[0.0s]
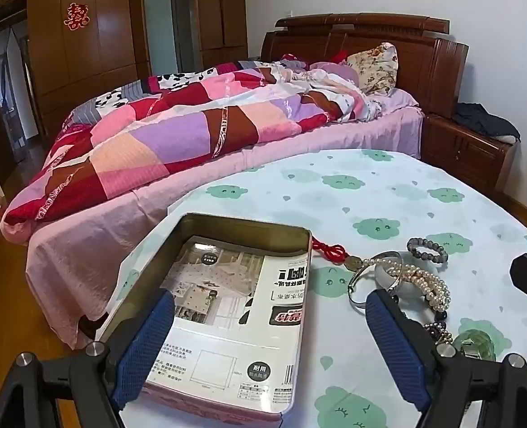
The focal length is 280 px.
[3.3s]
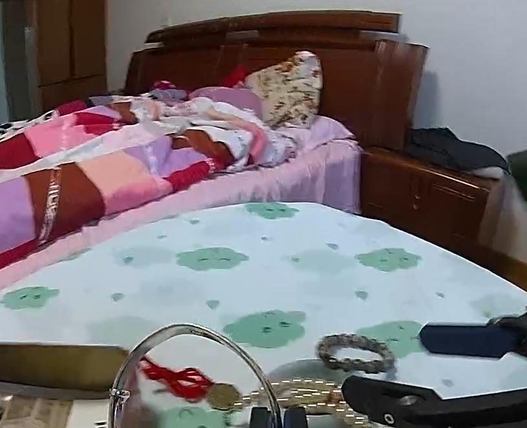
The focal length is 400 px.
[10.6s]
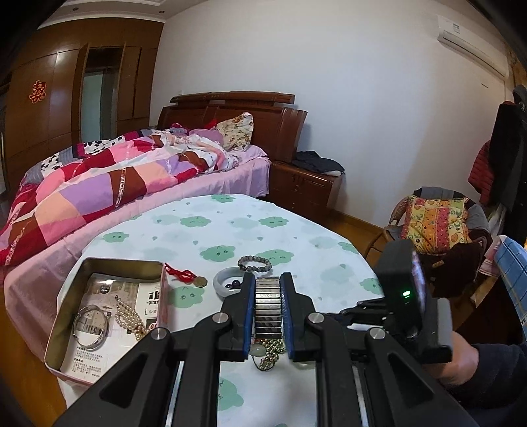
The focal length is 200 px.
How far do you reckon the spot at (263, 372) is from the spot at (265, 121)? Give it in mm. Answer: Roughly 1782 millimetres
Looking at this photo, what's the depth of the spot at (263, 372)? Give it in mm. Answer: Roughly 193 millimetres
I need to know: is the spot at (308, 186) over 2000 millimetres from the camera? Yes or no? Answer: No
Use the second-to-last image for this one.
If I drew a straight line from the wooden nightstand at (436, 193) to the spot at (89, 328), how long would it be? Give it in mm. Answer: Roughly 1331 millimetres
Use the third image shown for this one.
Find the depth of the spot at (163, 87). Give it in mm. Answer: Roughly 2315 millimetres
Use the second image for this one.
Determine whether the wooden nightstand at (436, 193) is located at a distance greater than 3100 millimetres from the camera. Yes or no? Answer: No
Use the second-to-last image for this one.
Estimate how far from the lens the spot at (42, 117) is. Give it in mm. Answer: Roughly 1883 millimetres
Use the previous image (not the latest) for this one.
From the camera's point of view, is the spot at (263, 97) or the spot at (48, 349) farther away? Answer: The spot at (263, 97)
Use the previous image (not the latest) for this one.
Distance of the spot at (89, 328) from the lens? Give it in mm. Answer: Roughly 299 millimetres
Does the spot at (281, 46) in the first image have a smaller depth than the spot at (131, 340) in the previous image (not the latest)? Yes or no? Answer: No
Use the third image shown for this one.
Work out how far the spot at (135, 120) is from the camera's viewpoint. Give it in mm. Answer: Roughly 2457 millimetres
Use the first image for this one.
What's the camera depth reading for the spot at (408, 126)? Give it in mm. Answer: Roughly 1265 millimetres
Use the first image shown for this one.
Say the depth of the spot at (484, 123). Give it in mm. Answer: Roughly 1101 millimetres
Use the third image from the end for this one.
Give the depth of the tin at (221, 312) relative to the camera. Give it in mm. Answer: Roughly 253 millimetres
